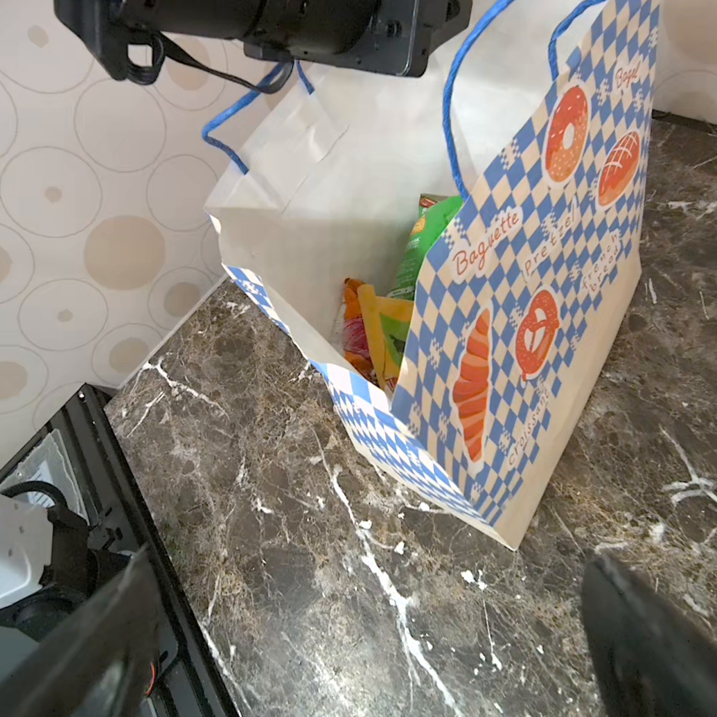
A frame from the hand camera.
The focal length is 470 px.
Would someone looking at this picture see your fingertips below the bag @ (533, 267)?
yes
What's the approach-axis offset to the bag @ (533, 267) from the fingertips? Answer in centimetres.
18.9
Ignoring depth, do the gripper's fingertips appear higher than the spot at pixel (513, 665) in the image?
yes
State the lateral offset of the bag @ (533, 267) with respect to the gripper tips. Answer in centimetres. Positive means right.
+9.5
